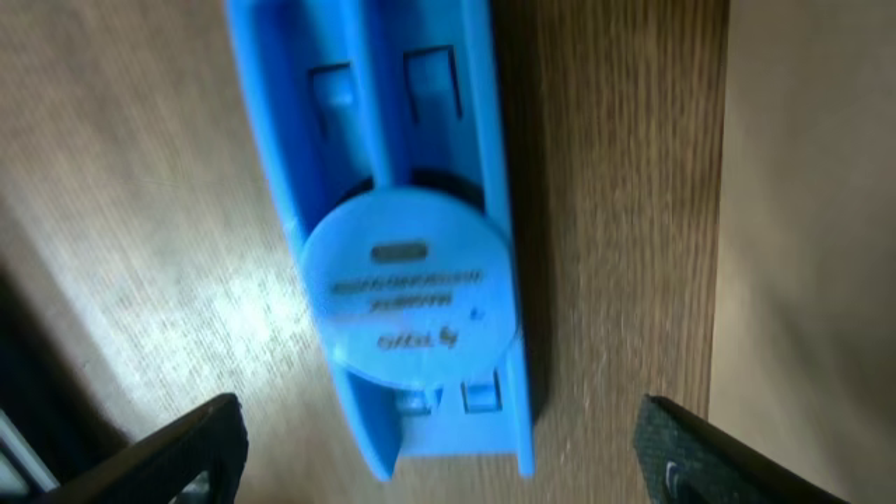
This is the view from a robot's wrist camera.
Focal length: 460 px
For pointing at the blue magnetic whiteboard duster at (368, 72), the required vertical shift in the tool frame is up.
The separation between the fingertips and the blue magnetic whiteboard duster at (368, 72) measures 7.2 centimetres.
